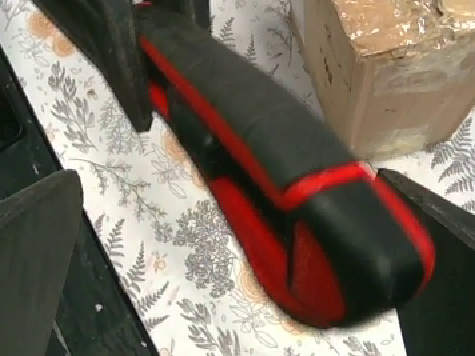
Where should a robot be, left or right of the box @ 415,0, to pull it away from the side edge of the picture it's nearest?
Left

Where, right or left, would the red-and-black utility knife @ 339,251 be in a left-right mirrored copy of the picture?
Left

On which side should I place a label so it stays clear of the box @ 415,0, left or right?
Left

